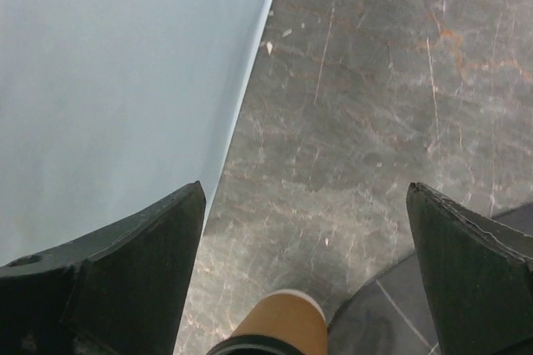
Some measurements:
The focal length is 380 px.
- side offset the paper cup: left: 0.016 metres
